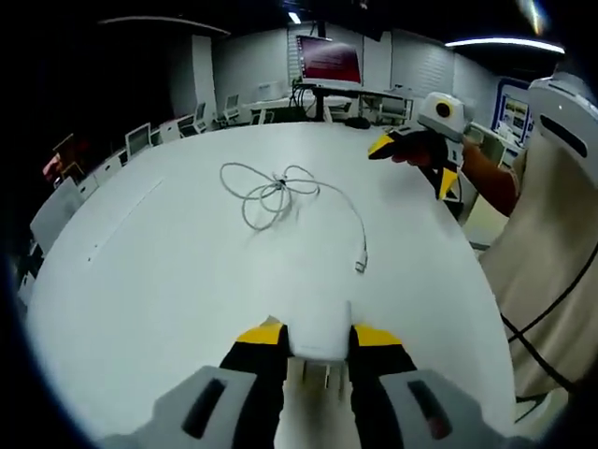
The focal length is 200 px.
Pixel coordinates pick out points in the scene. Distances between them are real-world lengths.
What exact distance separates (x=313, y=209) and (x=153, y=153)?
0.861 m

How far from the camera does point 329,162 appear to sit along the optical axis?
0.367m

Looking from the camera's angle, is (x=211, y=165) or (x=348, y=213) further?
(x=211, y=165)

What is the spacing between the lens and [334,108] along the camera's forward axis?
6.544 feet

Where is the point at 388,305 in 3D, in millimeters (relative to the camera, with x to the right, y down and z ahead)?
(64, 64, 152)

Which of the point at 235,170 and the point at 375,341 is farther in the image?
the point at 235,170

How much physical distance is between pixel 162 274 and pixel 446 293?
305 mm

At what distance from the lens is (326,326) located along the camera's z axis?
93 millimetres

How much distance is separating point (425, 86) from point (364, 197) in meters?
4.606

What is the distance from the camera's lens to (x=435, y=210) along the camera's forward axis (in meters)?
0.251

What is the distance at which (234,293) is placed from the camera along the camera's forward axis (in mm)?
164

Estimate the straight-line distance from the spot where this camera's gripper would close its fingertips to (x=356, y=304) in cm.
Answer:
5.1

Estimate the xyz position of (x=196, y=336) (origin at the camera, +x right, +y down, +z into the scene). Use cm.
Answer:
(-10.0, 9.0, 12.9)

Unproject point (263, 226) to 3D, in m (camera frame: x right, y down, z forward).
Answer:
(-0.061, -0.005, 0.232)

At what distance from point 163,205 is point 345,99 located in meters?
1.816

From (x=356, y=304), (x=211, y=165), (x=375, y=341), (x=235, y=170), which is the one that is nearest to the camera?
(x=375, y=341)

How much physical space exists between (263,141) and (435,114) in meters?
0.433

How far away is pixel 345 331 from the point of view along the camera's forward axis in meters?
0.093

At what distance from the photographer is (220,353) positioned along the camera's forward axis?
0.122 meters

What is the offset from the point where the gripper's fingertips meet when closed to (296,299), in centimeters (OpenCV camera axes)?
(-1.2, 0.8, 3.7)

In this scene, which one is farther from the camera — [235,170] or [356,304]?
[235,170]

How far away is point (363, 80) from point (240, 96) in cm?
272.2

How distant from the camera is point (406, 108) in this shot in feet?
10.498

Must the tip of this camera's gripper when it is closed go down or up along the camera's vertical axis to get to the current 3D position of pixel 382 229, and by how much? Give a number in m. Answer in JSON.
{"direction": "up", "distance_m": 0.052}

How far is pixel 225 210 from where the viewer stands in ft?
0.846

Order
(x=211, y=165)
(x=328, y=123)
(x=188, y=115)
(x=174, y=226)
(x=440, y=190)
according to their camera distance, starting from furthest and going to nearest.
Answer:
1. (x=188, y=115)
2. (x=328, y=123)
3. (x=211, y=165)
4. (x=174, y=226)
5. (x=440, y=190)

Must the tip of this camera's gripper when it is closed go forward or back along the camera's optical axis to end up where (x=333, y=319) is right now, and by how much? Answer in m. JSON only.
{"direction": "back", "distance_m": 0.028}
